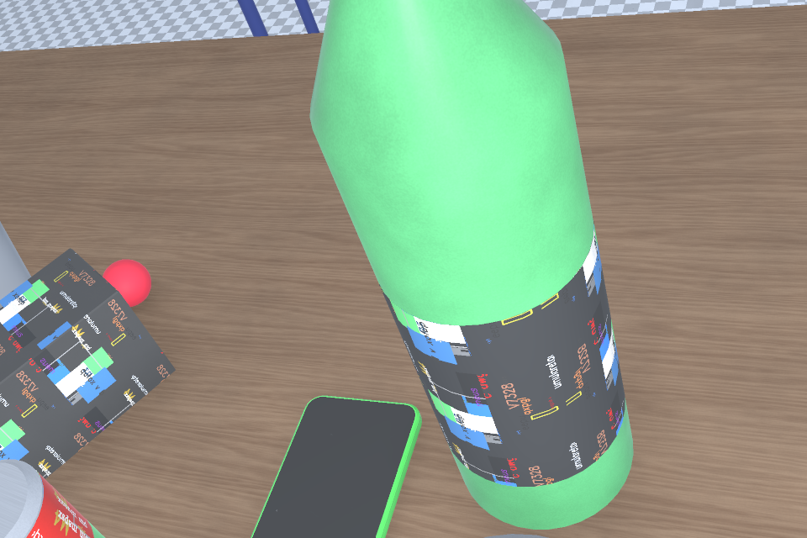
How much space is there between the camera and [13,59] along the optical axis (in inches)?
37.53

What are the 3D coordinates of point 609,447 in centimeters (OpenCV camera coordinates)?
(9.3, 8.1, 42.6)

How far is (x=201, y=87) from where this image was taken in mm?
816

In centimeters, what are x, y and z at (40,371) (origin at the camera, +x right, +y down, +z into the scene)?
(-20.2, 5.7, 52.4)

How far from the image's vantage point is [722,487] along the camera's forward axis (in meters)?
0.440

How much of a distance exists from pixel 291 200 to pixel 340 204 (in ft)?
0.133

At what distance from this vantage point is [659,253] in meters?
0.548

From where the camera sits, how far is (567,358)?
368mm

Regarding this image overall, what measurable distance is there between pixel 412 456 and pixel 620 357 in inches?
4.85

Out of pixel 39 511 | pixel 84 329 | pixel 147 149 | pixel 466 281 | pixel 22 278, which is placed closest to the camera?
pixel 466 281

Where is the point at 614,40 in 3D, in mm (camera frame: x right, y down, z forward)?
(156, -170, 700)

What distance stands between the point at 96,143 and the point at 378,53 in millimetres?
579

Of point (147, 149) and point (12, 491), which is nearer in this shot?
point (12, 491)

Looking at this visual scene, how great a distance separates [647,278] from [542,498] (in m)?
0.165

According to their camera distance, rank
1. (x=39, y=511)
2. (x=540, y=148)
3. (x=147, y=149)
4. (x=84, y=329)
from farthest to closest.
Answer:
(x=147, y=149) > (x=84, y=329) > (x=39, y=511) > (x=540, y=148)

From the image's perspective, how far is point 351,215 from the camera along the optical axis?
0.335 meters

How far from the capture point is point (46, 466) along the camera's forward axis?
1.815 feet

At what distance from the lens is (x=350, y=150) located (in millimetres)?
299

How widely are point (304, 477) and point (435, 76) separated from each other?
0.282 m

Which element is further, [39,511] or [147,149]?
[147,149]

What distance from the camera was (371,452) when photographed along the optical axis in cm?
49.7

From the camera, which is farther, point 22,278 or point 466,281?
point 22,278

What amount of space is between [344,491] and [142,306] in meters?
0.231
